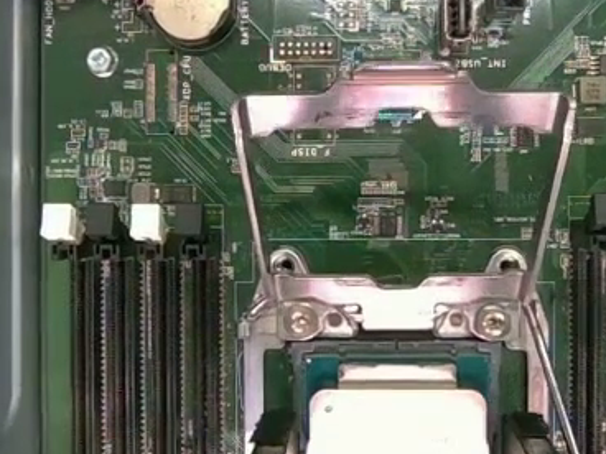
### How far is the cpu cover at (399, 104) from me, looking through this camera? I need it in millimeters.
about 160 mm

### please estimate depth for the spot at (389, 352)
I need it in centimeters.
about 16.0 cm

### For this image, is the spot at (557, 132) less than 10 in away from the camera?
yes

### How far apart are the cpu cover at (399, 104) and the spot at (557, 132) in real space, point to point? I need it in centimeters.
about 4.0 cm

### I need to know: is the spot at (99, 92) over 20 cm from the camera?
no

